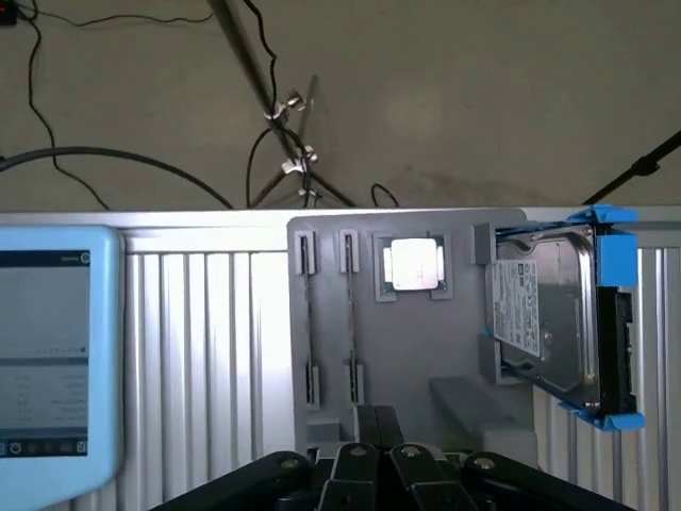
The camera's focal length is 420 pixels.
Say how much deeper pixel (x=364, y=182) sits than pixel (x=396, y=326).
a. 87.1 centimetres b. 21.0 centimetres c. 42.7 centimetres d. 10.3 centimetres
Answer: a. 87.1 centimetres
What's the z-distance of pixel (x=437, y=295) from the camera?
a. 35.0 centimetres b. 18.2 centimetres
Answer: a. 35.0 centimetres
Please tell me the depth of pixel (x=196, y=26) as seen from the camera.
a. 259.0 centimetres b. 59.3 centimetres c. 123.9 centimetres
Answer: c. 123.9 centimetres
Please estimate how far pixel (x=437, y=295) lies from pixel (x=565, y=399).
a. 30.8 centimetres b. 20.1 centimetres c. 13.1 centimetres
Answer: c. 13.1 centimetres
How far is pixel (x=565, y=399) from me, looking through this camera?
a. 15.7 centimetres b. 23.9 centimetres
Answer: b. 23.9 centimetres
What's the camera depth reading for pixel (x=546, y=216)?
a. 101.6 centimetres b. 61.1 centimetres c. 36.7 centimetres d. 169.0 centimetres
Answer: c. 36.7 centimetres
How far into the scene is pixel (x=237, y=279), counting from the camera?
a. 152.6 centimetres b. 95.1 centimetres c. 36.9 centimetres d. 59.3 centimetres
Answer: c. 36.9 centimetres
